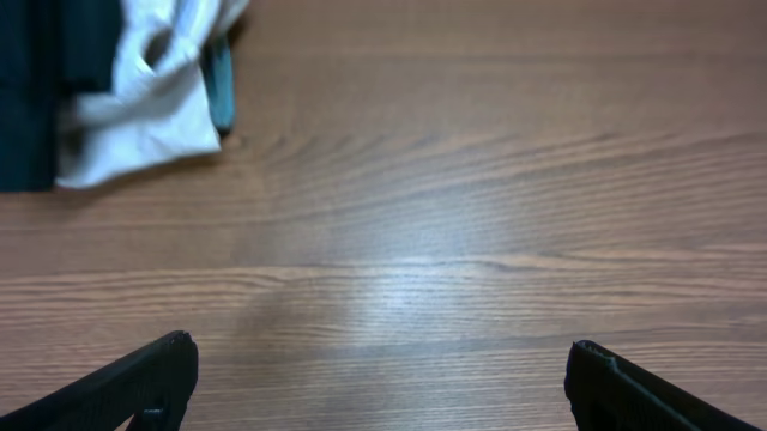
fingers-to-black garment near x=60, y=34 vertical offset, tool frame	Up 2.7 inches.
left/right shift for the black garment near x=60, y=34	Left 7.7 inches.
